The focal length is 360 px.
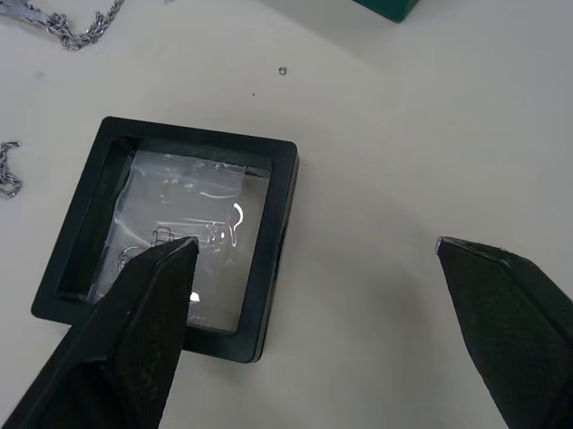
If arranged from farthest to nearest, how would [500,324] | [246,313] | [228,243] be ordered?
[228,243] → [246,313] → [500,324]

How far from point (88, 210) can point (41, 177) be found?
0.043m

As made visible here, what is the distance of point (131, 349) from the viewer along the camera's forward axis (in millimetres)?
60

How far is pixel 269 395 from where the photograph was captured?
0.103 metres

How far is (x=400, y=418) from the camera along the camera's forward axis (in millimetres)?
93

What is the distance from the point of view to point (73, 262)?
0.108 m

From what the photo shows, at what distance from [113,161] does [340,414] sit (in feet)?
0.347

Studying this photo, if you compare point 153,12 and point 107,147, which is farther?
point 153,12

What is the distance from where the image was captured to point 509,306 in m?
0.070

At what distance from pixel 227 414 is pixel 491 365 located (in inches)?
2.75

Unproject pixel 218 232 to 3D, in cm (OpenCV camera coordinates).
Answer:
(-2.3, 0.6, 12.1)

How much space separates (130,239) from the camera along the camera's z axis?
0.123 meters

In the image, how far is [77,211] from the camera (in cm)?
11.1

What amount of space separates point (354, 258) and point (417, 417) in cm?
4.7

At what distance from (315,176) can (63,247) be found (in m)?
0.083

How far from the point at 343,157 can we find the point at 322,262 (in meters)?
0.039

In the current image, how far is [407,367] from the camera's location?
9.9 centimetres

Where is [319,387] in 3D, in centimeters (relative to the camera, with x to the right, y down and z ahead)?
(1.0, 5.1, 10.3)

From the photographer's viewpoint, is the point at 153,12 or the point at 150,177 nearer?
the point at 150,177

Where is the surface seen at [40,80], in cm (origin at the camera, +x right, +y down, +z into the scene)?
(-10.5, -5.8, 15.0)

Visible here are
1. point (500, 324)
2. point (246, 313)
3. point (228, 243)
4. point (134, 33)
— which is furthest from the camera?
point (134, 33)

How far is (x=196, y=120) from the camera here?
0.137 metres

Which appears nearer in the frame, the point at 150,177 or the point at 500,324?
the point at 500,324
